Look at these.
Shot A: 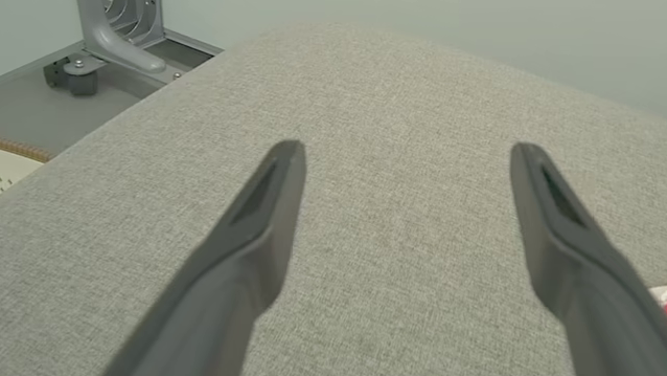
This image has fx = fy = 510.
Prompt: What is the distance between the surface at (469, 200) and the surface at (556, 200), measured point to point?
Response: 0.22 meters

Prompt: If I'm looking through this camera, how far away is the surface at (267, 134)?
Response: 0.34 meters

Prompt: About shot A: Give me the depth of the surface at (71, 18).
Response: 0.89 meters

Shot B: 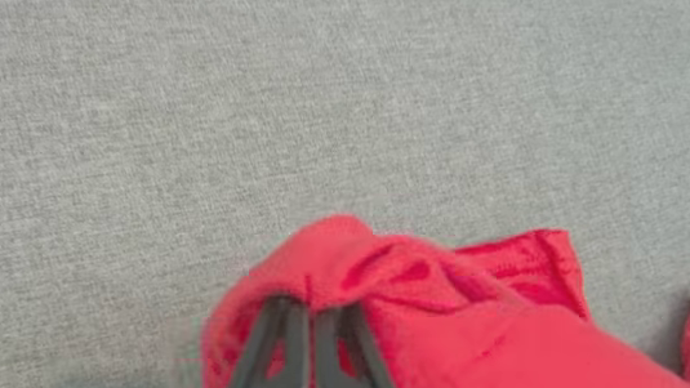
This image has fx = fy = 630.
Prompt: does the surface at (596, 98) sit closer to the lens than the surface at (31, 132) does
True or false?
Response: false

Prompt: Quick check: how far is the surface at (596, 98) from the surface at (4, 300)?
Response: 0.28 meters

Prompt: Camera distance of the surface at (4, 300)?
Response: 0.18 meters

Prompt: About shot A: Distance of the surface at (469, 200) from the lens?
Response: 0.30 meters

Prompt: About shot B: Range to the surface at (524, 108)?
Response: 0.30 meters

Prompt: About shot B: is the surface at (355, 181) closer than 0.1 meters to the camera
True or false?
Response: false

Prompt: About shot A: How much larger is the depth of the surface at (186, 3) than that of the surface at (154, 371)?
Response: 0.90 meters

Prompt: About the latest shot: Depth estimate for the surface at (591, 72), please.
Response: 0.33 meters

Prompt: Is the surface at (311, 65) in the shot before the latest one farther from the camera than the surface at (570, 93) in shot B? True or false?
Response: true

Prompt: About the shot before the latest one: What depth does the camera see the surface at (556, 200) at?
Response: 0.09 meters

